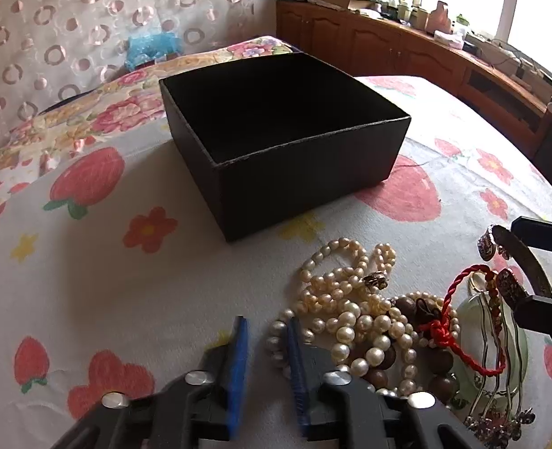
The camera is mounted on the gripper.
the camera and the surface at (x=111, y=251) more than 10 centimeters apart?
Yep.
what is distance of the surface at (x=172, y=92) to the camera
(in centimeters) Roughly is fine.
18 centimeters.
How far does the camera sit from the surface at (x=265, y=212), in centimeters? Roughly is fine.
15 centimeters.
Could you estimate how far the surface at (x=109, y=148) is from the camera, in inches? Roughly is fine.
8 inches.
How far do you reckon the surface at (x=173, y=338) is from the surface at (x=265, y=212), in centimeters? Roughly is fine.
8 centimeters.
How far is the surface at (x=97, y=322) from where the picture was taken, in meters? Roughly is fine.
0.12 meters.
